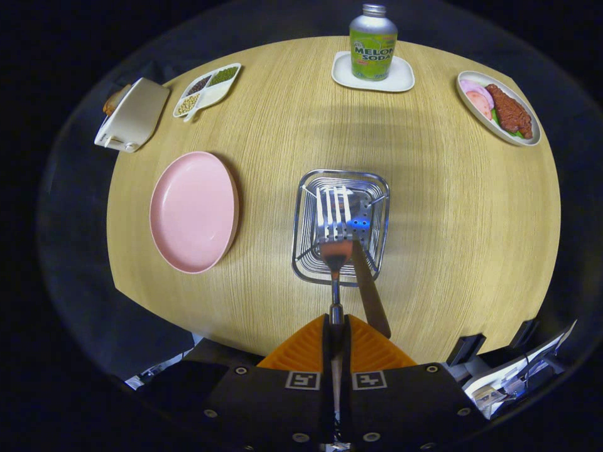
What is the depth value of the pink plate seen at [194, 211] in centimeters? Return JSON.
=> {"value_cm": 31.3}
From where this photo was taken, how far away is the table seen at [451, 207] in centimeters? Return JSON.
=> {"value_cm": 22.0}
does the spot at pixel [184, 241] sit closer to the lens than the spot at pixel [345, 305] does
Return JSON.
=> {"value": false}
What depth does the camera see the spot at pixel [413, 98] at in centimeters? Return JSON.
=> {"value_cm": 22.8}
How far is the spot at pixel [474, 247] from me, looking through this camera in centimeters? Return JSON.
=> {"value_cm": 21.0}
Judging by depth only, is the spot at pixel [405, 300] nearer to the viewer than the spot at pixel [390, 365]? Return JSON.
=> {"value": false}
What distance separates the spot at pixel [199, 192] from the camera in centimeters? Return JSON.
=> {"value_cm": 30.8}
